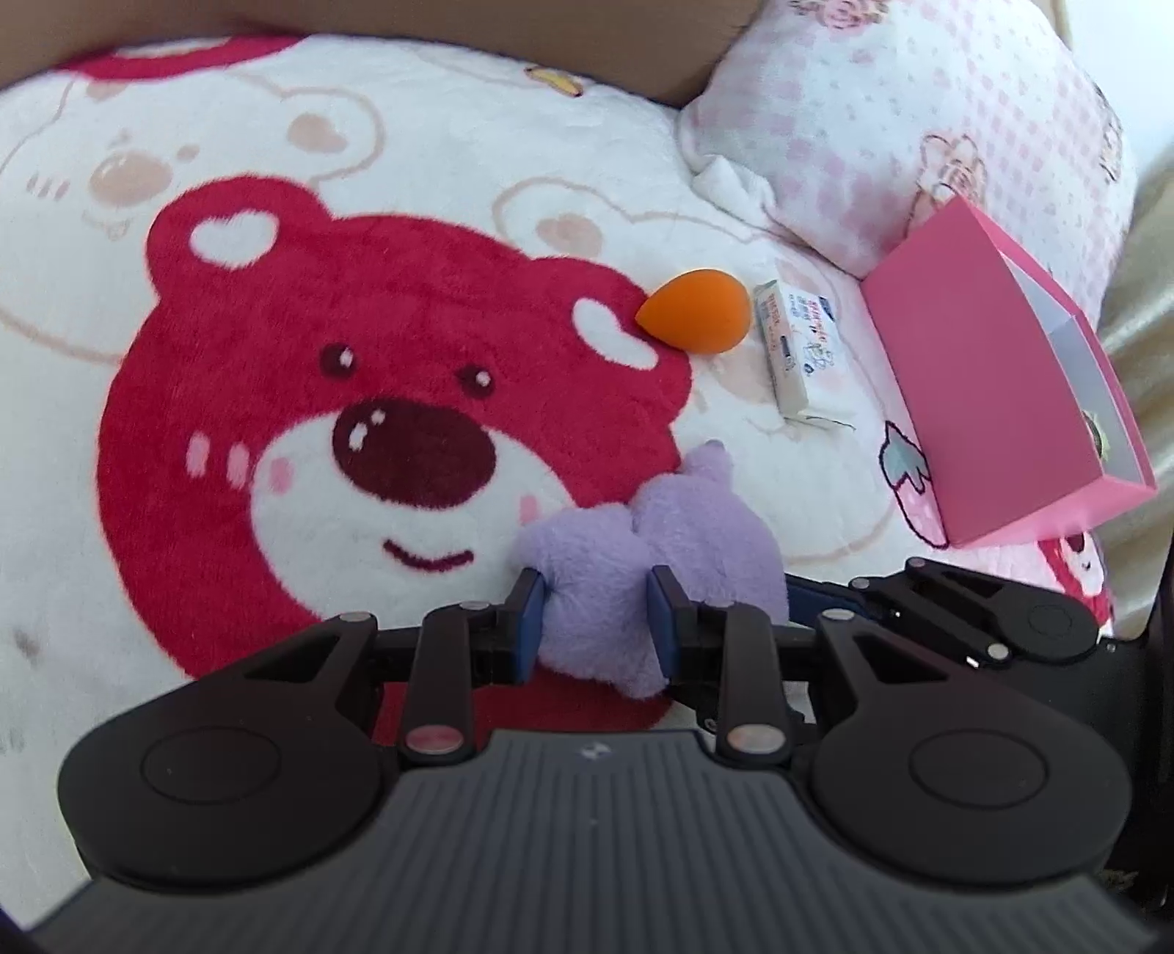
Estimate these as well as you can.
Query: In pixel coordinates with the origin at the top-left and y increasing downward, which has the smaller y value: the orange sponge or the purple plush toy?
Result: The orange sponge.
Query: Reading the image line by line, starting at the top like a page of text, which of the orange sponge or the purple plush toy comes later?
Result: The purple plush toy.
